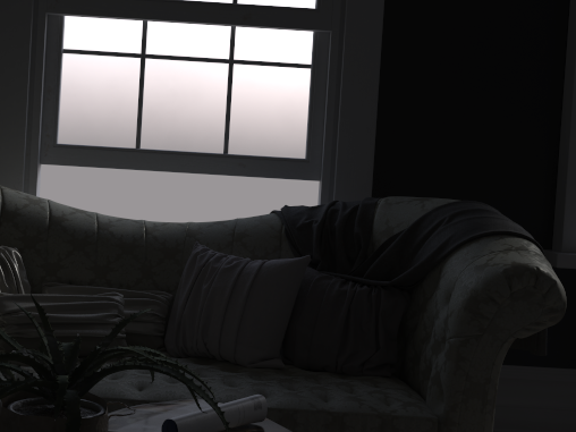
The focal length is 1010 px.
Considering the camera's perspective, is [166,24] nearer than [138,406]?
No

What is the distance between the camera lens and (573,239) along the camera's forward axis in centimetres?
494

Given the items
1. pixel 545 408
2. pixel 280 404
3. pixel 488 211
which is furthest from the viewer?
pixel 545 408

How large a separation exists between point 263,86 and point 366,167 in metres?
0.64

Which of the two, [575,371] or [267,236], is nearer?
[267,236]

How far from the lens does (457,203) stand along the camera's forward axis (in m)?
4.00

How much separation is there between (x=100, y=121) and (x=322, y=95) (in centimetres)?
109

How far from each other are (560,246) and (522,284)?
1.72m

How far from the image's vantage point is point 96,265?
4.18 meters

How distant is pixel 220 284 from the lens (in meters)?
3.93

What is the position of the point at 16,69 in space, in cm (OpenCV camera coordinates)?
(-128, -69, 468)

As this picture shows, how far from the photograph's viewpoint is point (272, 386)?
11.5ft

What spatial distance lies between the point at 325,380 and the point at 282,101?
1.68 meters

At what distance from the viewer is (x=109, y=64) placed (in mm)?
4825

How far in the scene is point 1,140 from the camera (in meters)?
4.69

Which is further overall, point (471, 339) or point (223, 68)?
point (223, 68)

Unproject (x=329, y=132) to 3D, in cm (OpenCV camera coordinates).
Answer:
(20, -40, 485)

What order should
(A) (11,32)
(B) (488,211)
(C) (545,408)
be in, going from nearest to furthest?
1. (B) (488,211)
2. (A) (11,32)
3. (C) (545,408)

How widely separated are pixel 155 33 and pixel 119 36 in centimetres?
18

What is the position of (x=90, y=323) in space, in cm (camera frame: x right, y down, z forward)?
(-75, 41, 377)

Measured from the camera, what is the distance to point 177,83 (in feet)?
15.9

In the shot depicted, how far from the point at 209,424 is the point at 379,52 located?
3167 millimetres

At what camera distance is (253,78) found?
16.0 feet
